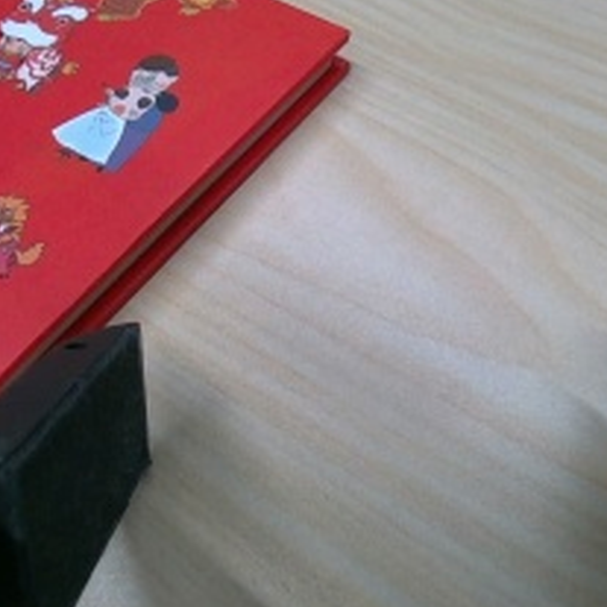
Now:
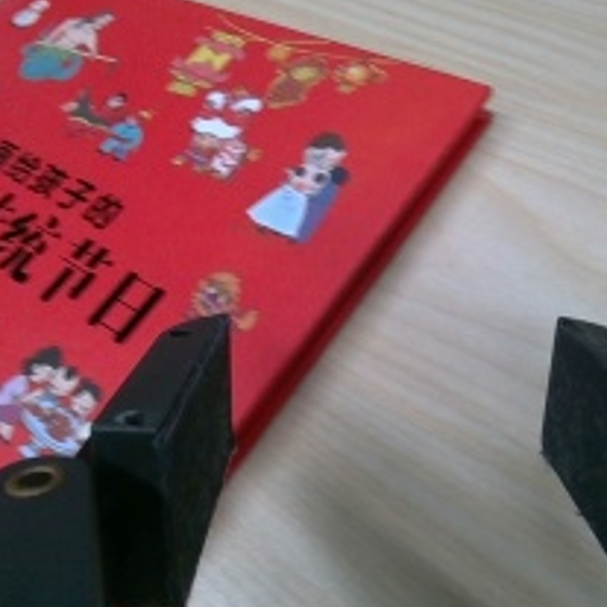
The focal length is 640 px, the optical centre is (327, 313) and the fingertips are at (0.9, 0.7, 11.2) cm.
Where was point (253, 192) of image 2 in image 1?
[62, 109]
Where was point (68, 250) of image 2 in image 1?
out of view
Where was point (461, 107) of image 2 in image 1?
[315, 48]
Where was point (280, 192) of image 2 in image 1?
[94, 112]
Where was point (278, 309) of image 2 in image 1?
[72, 245]
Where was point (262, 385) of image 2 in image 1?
[39, 333]
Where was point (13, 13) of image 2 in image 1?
out of view
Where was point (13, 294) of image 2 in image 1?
out of view
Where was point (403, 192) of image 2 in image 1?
[238, 129]
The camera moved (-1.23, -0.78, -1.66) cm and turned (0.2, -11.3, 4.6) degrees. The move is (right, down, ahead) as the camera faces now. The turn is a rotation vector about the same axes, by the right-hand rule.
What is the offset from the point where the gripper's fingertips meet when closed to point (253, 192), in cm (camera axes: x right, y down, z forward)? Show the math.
Same point in image 1: (62, 109)
Lens distortion: small
Without the rotation = (62, 109) rotated by (-0.2, 11.3, -4.6) degrees = (186, 139)
Parallax in x = 186 − 253 = -67 px
Pixels from centre = 186 − 327 = -141 px
Depth = (focal length × move right − pixels from centre × move ahead) / parallax = (640 × (-1.23) − (-141) × (-1.66)) / (-67) = (-787.2 − 234.06) / (-67) = -1021.26 / (-67) = 15.2 cm
Right of the camera = (x − centre x) × depth / focal length = (253 − 327) × 15.2 / 640 = -1.8 cm
Down from the camera = (y − centre y) × depth / focal length = (192 − 313) × 15.2 / 640 = -2.9 cm
Offset = (right, down, depth) − fingertips = (-1.8, -2.9, 15.2) − (0.9, 0.7, 11.2) = (-2.7, -3.6, 4.0) cm
Would closing now pinch that exact spot? no
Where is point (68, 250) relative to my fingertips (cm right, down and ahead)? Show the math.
Same point in image 1: out of view, so can't triangulate
Depth ≈ 15.2 cm
Right of the camera = (x − centre x) × depth / focal length = (68 − 327) × 15.2 / 640 = -6.2 cm
Down from the camera = (y − centre y) × depth / focal length = (250 − 313) × 15.2 / 640 = -1.5 cm
Offset = (right, down, depth) − fingertips = (-6.2, -1.5, 15.2) − (0.9, 0.7, 11.2) = (-7.1, -2.2, 4.0) cm
Would closing now pinch that exact spot? no
